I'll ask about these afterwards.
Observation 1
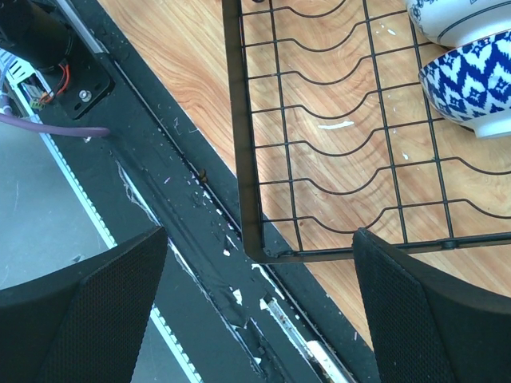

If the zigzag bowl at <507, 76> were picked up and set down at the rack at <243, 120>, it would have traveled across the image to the left.
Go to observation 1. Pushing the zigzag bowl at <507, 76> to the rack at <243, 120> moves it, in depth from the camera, farther
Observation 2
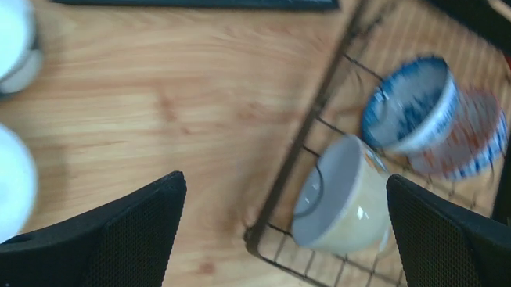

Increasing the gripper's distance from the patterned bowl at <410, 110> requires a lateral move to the left.
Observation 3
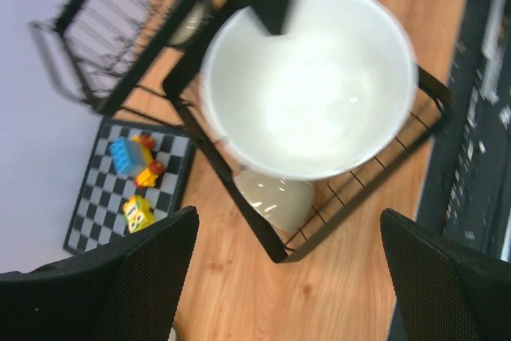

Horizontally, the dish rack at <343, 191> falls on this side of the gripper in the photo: right
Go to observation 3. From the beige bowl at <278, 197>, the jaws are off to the right as seen in the photo.
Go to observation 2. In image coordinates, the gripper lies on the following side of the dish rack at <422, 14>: left.
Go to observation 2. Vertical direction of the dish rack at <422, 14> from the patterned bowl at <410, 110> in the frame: up
